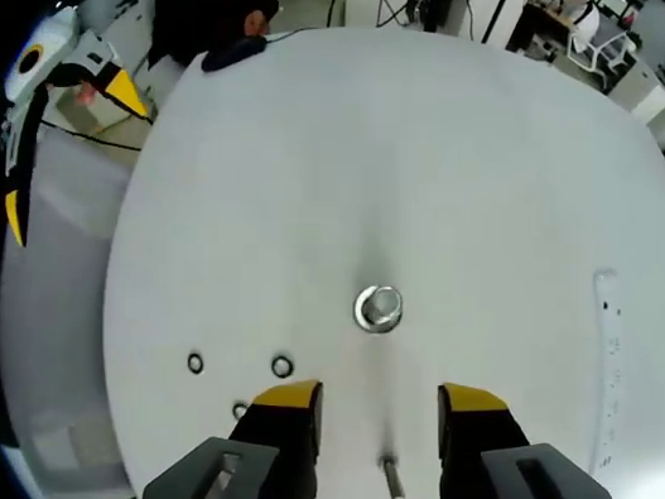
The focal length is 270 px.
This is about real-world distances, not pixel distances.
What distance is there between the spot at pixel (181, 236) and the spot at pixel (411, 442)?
10.9 in
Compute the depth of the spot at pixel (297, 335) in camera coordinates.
7.9 in
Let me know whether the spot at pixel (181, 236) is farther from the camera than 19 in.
nope
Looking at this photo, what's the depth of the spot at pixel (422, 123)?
10.2 in
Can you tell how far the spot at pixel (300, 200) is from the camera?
9.3 in
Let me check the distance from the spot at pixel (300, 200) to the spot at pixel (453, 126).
7.3 in
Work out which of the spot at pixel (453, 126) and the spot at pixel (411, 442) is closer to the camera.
the spot at pixel (411, 442)
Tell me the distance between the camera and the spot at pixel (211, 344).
8.0 in
